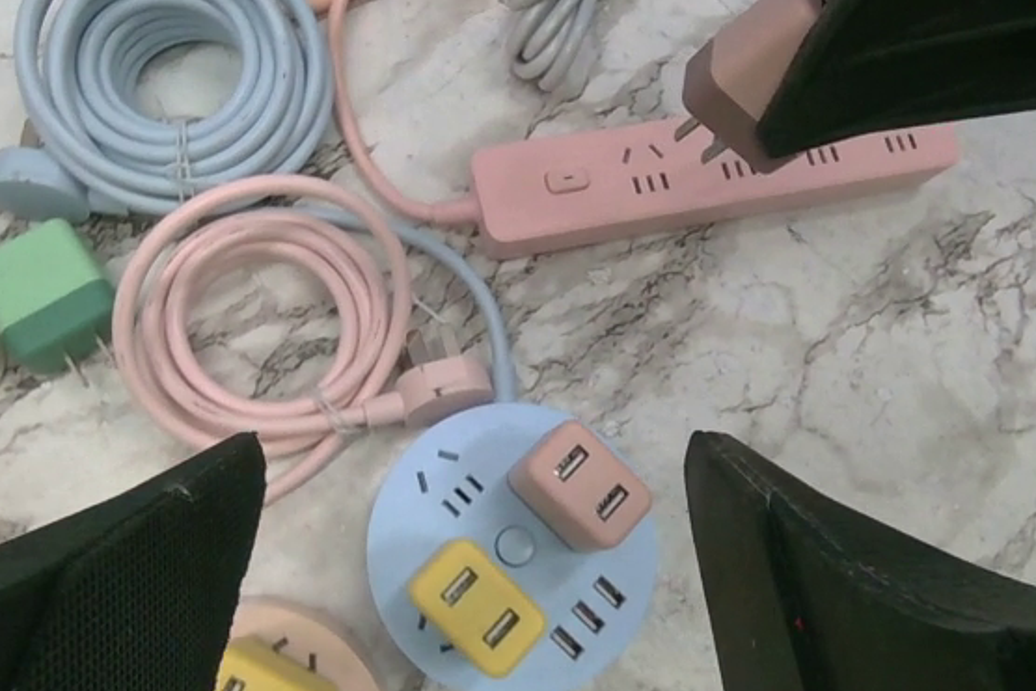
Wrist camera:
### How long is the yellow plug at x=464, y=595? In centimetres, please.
4.1 centimetres

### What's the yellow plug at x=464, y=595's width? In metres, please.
0.025 metres

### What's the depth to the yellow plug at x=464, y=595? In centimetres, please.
24.5 centimetres

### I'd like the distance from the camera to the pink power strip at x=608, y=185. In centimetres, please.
34.1 centimetres

